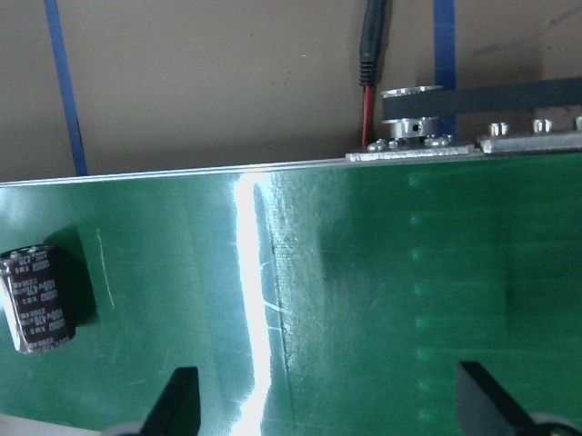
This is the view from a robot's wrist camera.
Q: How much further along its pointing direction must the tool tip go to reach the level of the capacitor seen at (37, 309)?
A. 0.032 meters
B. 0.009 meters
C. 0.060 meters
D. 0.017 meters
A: C.
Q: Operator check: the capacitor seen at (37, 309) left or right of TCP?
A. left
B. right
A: A.
